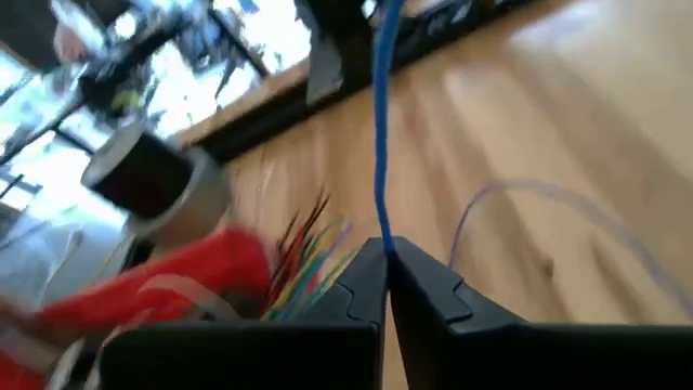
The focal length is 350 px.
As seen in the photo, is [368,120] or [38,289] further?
[38,289]

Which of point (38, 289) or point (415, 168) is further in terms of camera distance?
point (38, 289)

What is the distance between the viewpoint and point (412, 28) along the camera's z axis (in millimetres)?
427

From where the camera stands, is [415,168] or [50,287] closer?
[415,168]

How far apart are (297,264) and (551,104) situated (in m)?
0.242

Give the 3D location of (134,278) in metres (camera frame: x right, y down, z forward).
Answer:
(-0.169, 0.063, 0.273)

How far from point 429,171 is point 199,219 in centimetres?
27.9

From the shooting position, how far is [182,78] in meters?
2.925

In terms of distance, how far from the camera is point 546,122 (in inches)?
11.05

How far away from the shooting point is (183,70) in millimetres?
2878

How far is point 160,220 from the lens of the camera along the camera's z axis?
0.413 metres

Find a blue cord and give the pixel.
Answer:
(381, 129)

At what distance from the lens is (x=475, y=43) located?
0.382m

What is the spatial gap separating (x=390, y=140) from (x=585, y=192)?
183 mm

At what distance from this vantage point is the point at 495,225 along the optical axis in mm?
254

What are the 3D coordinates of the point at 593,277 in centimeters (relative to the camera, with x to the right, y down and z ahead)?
(14.4, 4.7, 20.4)

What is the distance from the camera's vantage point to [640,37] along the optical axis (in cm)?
28.1

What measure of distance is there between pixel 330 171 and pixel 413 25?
21.2cm
